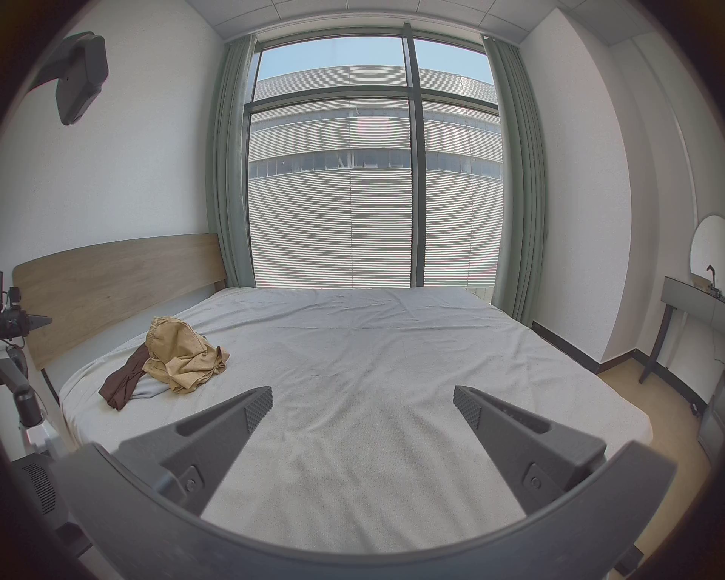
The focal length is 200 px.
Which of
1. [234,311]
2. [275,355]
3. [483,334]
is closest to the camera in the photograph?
[275,355]

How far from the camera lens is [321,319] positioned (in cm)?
91.7

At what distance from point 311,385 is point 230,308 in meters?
0.87

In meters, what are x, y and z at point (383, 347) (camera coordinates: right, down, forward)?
(0.076, 0.202, 0.674)

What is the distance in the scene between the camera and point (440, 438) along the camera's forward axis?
1.027 ft

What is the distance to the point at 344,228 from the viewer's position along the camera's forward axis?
4.997 feet

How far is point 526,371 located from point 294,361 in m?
0.74

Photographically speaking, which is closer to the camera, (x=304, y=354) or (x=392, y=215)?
(x=304, y=354)

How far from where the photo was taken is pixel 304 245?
5.080ft

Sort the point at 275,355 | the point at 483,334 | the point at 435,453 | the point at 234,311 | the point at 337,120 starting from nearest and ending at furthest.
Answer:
the point at 435,453, the point at 275,355, the point at 483,334, the point at 234,311, the point at 337,120

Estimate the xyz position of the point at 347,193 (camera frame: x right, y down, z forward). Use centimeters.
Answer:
(-11.5, -77.3, 145.7)

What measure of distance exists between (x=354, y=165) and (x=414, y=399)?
1.60m

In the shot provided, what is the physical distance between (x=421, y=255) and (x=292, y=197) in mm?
1134

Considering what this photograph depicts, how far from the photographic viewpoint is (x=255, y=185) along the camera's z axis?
142.7cm

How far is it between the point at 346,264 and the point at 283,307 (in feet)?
2.25

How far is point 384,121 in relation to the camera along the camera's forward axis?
1.30 meters

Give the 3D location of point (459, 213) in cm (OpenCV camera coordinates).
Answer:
(77.8, -60.9, 139.2)

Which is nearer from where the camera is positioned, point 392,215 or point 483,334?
point 483,334

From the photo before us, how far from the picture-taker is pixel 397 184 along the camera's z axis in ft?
4.73

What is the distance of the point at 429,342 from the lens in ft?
2.27

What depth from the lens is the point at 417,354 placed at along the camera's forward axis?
2.033 feet

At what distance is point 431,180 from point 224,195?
5.364 ft

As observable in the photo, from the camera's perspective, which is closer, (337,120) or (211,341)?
(211,341)
